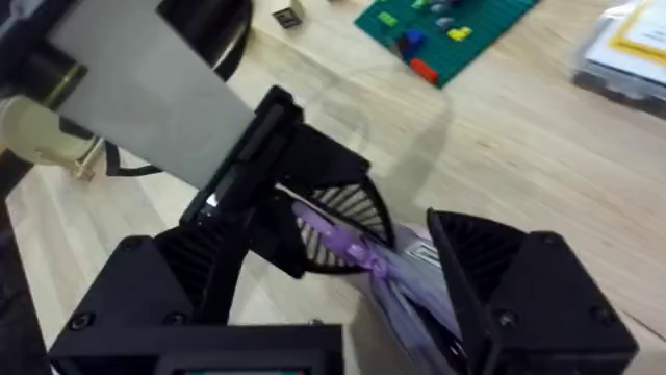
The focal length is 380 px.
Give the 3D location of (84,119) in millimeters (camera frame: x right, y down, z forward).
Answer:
(-102, -25, 153)

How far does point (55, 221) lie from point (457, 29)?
2.114 feet

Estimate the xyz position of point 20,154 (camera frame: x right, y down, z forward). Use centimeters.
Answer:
(-46.6, -4.0, 55.8)

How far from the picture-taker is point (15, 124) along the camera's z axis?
21.17 inches

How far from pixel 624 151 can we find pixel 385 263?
0.21 m

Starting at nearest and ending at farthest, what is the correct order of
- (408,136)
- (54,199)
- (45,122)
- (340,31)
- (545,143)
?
(545,143)
(408,136)
(340,31)
(45,122)
(54,199)

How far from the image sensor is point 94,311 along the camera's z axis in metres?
0.11

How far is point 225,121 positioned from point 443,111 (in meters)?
0.24

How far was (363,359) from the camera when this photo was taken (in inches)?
12.49

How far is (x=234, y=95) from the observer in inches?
8.20

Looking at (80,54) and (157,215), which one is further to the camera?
(157,215)

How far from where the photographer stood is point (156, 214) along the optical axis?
0.50m

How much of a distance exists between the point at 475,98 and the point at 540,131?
0.07 m

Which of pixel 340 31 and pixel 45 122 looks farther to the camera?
pixel 45 122

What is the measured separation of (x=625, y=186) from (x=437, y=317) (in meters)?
0.18

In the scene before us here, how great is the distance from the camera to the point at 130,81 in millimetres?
159

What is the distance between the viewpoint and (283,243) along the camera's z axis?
0.24 meters

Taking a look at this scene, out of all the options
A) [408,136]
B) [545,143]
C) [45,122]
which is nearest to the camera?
[545,143]

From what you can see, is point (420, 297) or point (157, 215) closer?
point (420, 297)

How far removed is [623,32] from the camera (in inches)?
11.41

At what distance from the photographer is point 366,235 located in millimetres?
259

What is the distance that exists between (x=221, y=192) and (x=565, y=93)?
298 millimetres

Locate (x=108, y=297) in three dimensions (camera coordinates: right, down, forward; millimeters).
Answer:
(-71, 36, 117)
